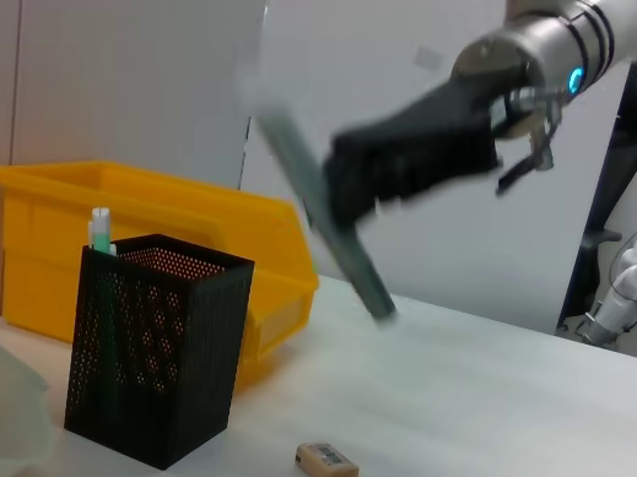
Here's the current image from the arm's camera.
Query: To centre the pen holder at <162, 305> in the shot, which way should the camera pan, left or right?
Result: left
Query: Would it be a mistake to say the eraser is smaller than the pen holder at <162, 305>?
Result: no
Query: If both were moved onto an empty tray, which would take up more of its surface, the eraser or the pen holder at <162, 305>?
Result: the pen holder
